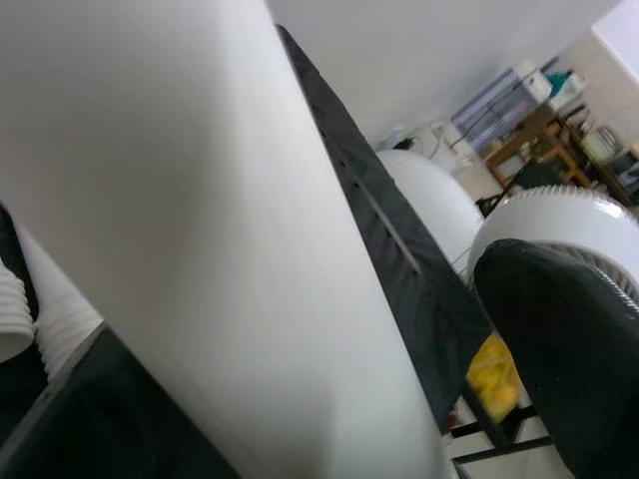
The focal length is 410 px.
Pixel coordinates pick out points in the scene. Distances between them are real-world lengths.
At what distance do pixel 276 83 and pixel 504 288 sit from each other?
0.209 feet

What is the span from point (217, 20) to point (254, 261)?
29 millimetres

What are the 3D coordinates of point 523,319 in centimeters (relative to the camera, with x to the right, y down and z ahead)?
(3.9, 1.6, 7.9)

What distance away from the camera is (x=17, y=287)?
0.215 metres

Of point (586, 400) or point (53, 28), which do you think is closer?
point (53, 28)

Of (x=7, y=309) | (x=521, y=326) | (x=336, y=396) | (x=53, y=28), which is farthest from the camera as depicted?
(x=7, y=309)

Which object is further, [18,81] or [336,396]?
[336,396]

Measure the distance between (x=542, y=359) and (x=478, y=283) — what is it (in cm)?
2.5

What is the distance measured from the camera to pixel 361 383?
6.1cm

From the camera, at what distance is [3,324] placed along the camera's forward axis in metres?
0.200

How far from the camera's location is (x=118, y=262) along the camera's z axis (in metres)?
0.051

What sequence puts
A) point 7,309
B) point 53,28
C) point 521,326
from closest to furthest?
point 53,28, point 521,326, point 7,309

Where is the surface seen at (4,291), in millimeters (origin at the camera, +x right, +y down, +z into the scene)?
(-164, 29, 208)

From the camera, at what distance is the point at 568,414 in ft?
0.221

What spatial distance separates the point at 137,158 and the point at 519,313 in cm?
7.4

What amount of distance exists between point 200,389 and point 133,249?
23 millimetres

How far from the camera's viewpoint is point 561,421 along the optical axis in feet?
0.227

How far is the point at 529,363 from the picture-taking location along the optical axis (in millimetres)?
78

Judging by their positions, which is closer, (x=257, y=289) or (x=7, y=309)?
(x=257, y=289)

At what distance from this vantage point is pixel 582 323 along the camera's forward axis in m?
0.064

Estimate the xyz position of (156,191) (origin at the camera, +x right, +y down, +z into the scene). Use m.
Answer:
(-0.020, -0.005, 0.049)

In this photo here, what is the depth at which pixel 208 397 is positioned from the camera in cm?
5.9
